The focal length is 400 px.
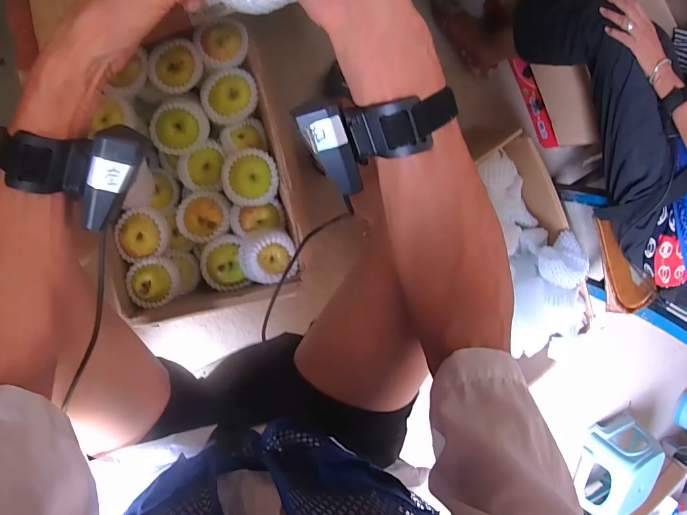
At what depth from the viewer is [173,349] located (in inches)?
29.38

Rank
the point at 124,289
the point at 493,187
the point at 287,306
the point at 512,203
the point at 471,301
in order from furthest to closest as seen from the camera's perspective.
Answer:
the point at 287,306 → the point at 512,203 → the point at 493,187 → the point at 124,289 → the point at 471,301

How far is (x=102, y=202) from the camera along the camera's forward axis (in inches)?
8.70

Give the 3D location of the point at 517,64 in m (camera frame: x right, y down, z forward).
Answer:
(0.445, -0.458, 0.832)

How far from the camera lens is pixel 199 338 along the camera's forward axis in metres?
0.76

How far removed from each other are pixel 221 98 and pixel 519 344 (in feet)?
2.23

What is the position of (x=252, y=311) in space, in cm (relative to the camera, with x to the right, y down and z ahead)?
(-17.6, 10.7, 76.9)

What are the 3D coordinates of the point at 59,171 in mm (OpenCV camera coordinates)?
(-170, -56, 196)

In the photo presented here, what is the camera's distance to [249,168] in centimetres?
51.9

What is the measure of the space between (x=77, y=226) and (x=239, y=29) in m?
0.39

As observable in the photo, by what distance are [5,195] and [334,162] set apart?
21.6 cm

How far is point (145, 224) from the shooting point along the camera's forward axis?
0.52m

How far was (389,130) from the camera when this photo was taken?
0.24 m

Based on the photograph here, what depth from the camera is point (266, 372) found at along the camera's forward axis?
0.50m

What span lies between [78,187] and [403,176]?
208 millimetres

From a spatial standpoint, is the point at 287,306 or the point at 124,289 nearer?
the point at 124,289

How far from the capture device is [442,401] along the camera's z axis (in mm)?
270

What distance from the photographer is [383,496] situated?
282mm

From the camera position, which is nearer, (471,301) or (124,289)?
(471,301)

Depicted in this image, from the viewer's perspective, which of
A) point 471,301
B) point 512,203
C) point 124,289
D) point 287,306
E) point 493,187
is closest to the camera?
point 471,301

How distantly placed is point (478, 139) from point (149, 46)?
0.64 m

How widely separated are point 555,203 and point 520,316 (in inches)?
8.65

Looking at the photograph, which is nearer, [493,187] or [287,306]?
[493,187]
